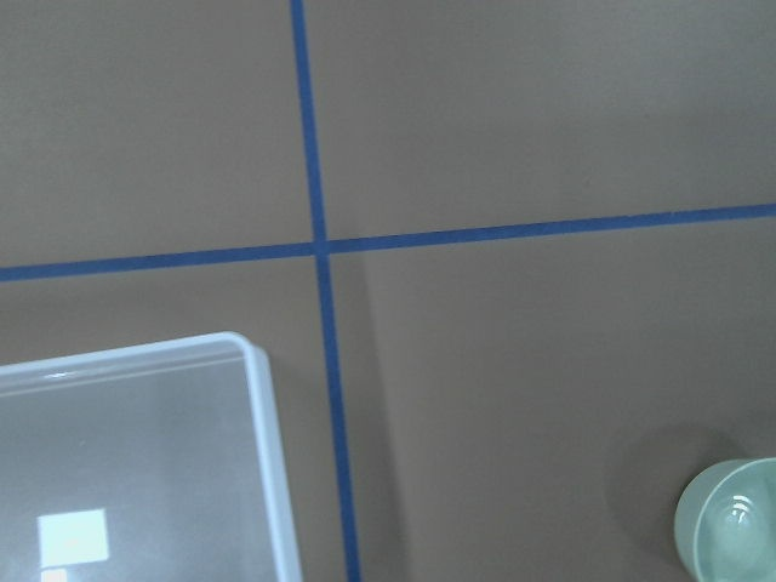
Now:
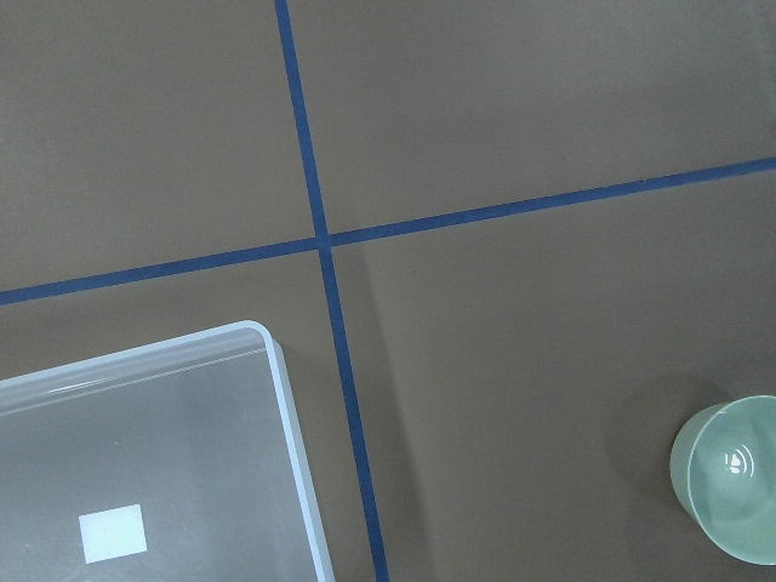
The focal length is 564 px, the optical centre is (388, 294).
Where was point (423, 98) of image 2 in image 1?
[443, 101]
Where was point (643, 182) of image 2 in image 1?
[673, 211]
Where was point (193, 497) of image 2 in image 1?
[160, 508]
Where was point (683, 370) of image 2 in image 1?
[697, 418]
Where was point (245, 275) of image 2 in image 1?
[236, 276]
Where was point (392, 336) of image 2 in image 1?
[387, 355]
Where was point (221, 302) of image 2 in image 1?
[207, 303]
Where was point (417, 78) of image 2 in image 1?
[439, 78]
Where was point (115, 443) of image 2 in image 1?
[83, 443]
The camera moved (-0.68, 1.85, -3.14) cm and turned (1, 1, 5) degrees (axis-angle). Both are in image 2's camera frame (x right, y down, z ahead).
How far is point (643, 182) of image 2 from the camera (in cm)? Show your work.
Match in image 1: (673, 211)
Lens distortion: small
Corrected for the turn = (673, 211) rotated by (-1, -1, -5) degrees = (652, 198)
Parallax in y = 198 − 182 = 16 px
Pixels from centre = 198 − 294 = -96 px
Depth = (focal length × move down − pixels from centre × move ahead) ÷ parallax = (564 × 1.85 − (-96) × (-3.14)) ÷ 16 = (1043.4 − 301.44) ÷ 16 = 741.96 ÷ 16 = 46.4 cm
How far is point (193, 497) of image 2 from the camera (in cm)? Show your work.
Match in image 1: (160, 508)
Lens distortion: small
Corrected for the turn = (160, 508) rotated by (-1, -1, -5) degrees = (167, 541)
Parallax in y = 541 − 497 = 44 px
Pixels from centre = 541 − 294 = 247 px
Depth = (focal length × move down − pixels from centre × move ahead) ÷ parallax = (564 × 1.85 − 247 × (-3.14)) ÷ 44 = (1043.4 − (-775.58)) ÷ 44 = 1818.98 ÷ 44 = 41.3 cm
